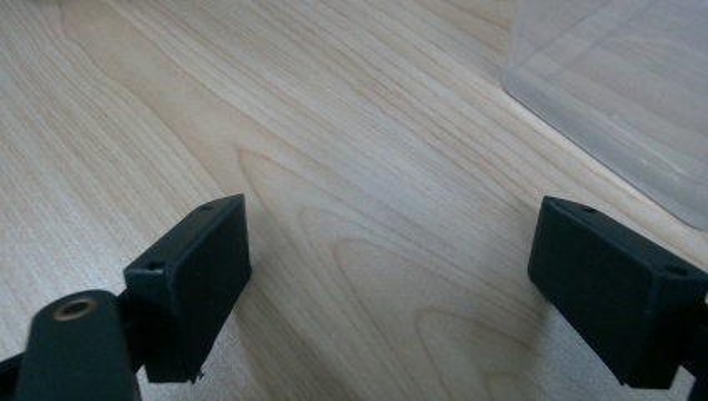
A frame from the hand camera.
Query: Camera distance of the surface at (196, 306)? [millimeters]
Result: 66
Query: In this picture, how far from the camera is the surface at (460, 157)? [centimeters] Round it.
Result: 12
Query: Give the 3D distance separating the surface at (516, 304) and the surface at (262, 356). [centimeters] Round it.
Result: 7
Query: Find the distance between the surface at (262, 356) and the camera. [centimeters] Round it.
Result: 10
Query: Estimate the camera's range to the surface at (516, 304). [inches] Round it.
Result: 4
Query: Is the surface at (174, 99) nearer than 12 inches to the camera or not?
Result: Yes.
